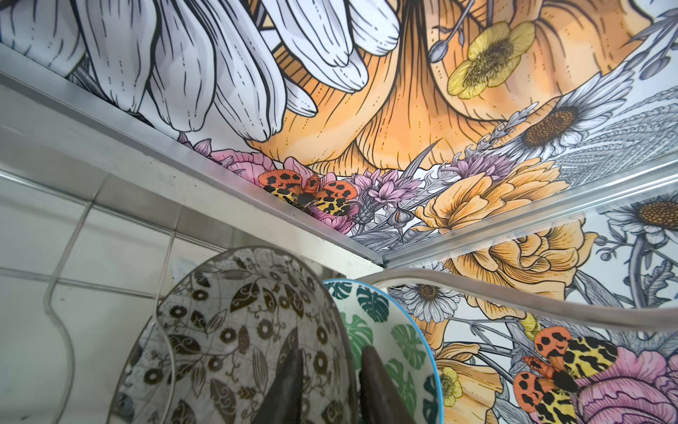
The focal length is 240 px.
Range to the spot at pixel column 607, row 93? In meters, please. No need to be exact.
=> 0.25 m
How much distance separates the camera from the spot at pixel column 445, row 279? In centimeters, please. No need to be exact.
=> 18 cm
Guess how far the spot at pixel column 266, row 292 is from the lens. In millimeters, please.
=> 139 mm
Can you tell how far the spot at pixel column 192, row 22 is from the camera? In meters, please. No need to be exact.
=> 0.16 m
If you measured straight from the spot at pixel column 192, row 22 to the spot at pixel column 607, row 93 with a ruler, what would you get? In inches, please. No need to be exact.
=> 15 in
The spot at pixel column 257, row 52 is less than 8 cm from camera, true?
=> no
